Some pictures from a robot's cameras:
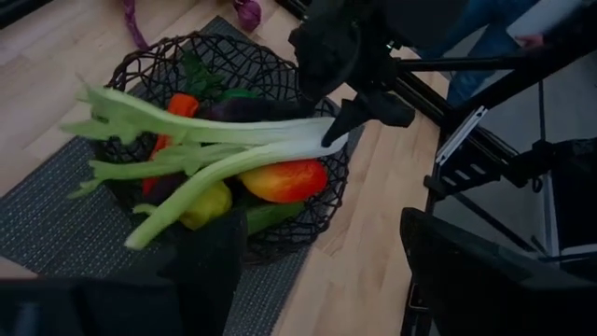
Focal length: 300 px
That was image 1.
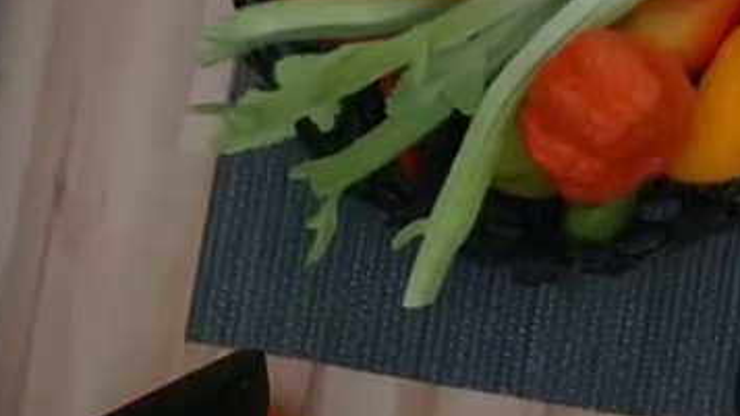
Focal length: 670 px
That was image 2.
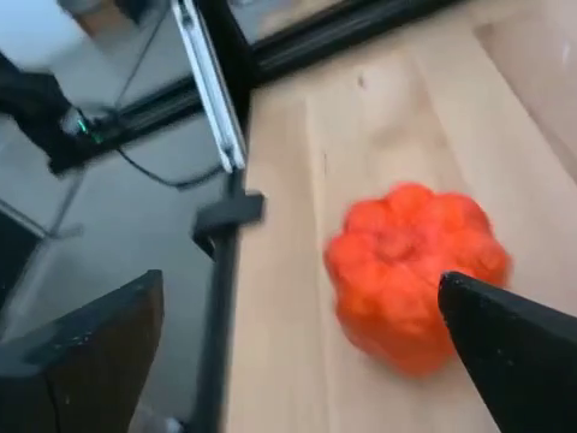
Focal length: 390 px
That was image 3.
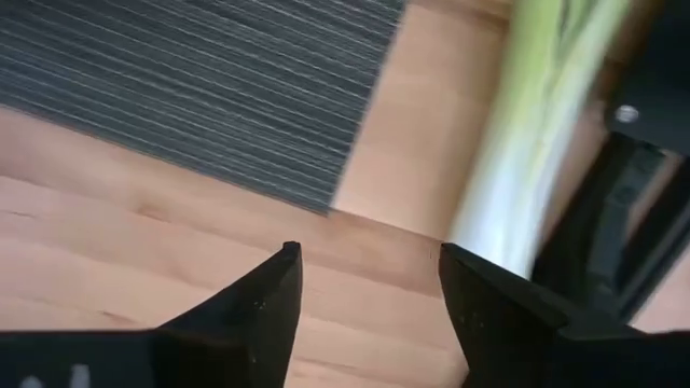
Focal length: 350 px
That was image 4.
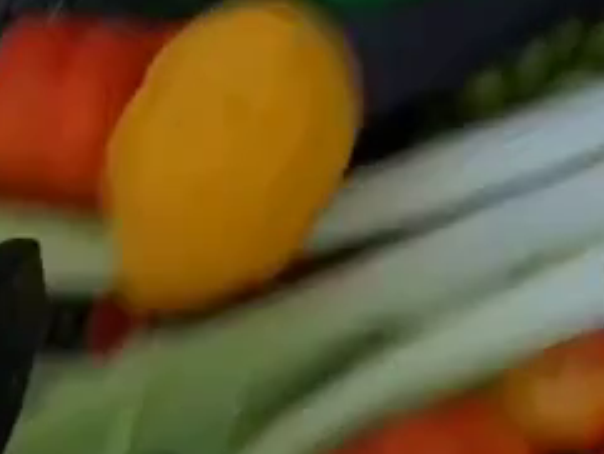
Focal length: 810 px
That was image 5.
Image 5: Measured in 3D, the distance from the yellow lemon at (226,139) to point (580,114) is 4 inches.
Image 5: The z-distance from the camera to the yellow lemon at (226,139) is 7 inches.
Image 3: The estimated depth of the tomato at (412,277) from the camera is 6 inches.
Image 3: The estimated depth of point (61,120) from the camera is 18 inches.
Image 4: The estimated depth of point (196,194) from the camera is 9 inches.
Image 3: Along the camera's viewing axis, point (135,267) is 65 inches out.
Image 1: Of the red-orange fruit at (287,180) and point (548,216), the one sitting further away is point (548,216).
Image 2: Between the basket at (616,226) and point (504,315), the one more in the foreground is the basket at (616,226).
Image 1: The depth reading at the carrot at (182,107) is 16 inches.
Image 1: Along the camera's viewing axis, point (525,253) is 83 inches out.
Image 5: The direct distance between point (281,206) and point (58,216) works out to 3 inches.
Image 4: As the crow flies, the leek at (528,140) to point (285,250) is 6 inches.
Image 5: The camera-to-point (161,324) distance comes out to 8 inches.
